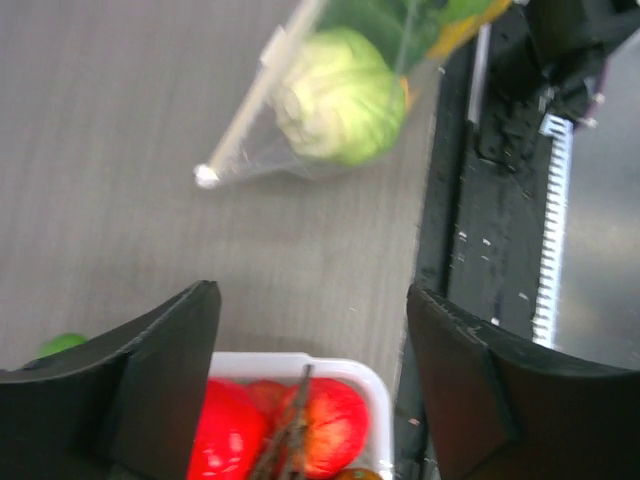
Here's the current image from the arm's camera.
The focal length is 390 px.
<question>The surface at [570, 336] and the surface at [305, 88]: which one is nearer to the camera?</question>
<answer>The surface at [305, 88], by the look of it.</answer>
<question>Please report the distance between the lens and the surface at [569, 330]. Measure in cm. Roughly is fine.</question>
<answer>Around 43 cm.</answer>
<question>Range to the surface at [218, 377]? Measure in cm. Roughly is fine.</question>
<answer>Close to 27 cm.</answer>
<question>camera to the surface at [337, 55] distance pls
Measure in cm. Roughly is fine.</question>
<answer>The surface at [337, 55] sits about 24 cm away.</answer>
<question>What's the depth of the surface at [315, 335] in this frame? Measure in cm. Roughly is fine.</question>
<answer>Its depth is about 39 cm.</answer>
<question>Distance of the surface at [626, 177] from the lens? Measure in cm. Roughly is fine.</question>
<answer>Somewhere near 46 cm.</answer>
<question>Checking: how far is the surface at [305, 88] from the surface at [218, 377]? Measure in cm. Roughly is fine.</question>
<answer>Just about 20 cm.</answer>
